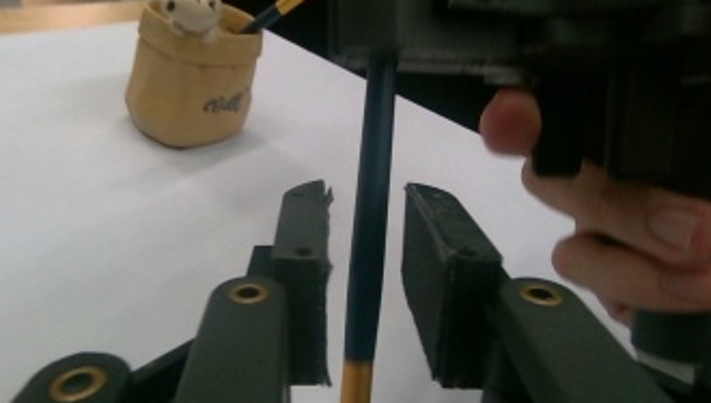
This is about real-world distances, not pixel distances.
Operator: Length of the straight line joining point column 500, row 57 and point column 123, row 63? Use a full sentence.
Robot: The estimated distance from point column 123, row 63 to point column 500, row 57 is 0.356 m.
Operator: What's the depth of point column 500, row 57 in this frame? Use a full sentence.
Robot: Point column 500, row 57 is at a depth of 0.107 m.
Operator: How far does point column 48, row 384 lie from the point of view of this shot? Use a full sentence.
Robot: From the lens, point column 48, row 384 is about 0.054 m away.
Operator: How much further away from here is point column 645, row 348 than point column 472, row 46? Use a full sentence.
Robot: The depth of point column 645, row 348 minus the depth of point column 472, row 46 comes out to 0.048 m.
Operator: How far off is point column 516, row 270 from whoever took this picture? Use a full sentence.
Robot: Along the camera's viewing axis, point column 516, row 270 is 0.313 m out.
